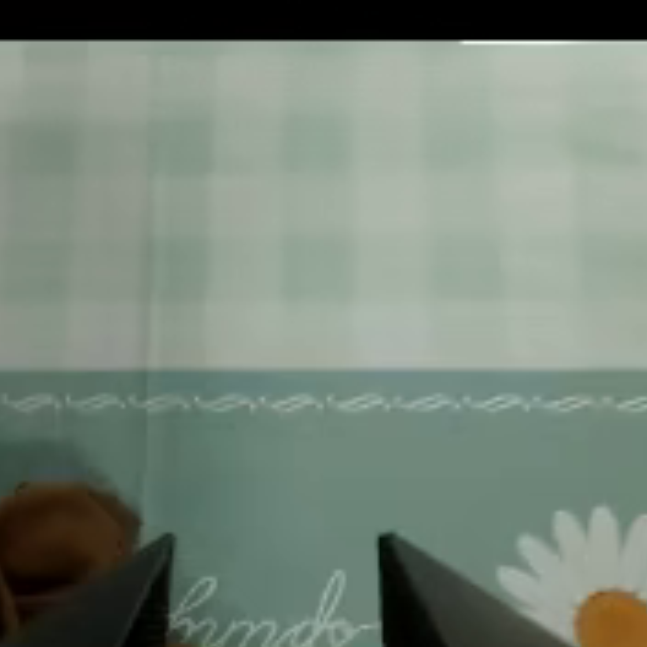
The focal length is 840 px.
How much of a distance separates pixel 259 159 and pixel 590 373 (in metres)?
0.21

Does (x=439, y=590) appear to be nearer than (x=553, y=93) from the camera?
Yes

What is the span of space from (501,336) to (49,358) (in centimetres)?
24.2

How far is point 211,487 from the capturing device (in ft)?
1.40

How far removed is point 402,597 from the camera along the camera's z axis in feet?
0.56

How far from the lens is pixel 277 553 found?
1.357ft

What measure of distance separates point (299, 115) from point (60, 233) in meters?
0.15

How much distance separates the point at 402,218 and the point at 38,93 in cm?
22.3

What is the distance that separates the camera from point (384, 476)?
1.391 ft

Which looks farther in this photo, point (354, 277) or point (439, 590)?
point (354, 277)

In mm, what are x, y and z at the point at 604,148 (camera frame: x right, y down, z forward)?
(151, -94, 477)

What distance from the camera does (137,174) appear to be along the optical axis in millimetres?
480

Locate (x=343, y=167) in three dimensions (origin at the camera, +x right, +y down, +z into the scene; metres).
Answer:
(0.011, -0.086, 0.478)

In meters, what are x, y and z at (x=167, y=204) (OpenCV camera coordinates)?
(-0.088, -0.067, 0.475)

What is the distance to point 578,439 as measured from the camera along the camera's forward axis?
1.401 ft

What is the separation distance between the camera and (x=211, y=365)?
446 mm

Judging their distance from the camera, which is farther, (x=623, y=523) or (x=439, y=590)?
(x=623, y=523)

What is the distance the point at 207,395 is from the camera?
0.44m

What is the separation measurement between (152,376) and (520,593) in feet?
0.71

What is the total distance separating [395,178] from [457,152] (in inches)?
1.47

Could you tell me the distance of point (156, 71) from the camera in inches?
19.57
